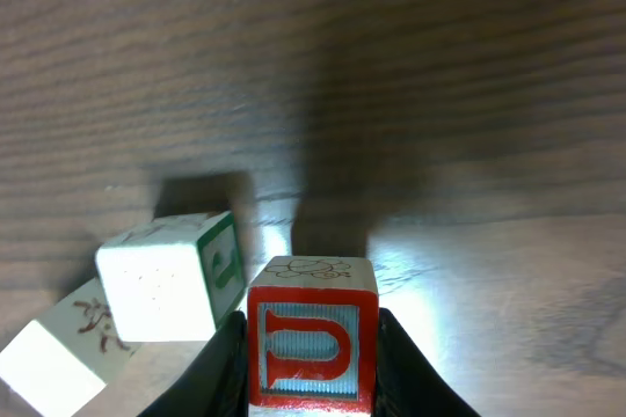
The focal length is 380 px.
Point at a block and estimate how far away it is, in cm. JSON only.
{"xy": [65, 357], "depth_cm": 11.6}
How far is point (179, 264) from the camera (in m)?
0.099
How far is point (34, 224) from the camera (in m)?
0.140
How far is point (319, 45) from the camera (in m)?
0.107
